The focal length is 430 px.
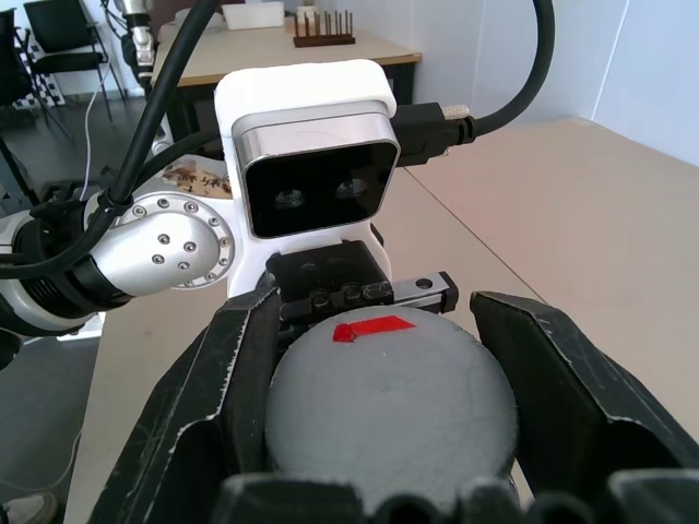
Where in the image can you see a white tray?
(248,14)

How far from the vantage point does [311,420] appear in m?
0.074

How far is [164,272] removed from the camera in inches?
8.43

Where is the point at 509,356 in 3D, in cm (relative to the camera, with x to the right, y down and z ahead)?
(3.1, 1.8, 8.1)

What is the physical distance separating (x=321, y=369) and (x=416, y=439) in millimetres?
22

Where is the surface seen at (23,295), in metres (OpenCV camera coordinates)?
(-0.159, 0.017, 0.210)

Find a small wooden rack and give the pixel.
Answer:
[323,26]

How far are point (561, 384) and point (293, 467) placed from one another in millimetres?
44

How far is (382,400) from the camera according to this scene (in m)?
0.075

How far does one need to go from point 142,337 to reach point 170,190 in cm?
21.5

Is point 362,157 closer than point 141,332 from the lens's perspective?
Yes

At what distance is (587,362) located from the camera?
0.065m

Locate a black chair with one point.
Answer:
(69, 40)

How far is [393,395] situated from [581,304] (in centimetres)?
37.7

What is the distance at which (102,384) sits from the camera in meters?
0.331

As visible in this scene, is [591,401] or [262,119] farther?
[262,119]

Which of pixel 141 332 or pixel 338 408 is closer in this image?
pixel 338 408

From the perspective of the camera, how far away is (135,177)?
0.150 m

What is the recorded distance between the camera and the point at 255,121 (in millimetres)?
108

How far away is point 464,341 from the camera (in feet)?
0.282
